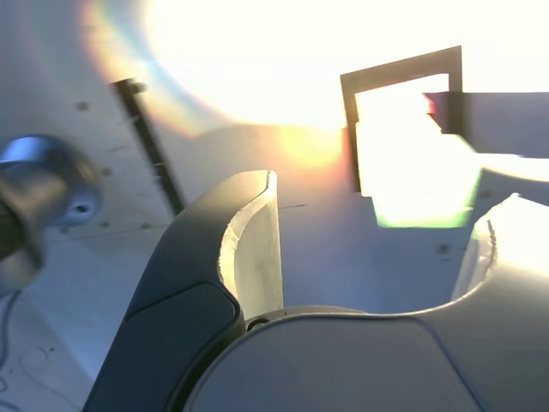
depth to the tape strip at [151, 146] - 0.32 metres
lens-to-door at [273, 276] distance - Door not visible
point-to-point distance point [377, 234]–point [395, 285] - 0.07 metres
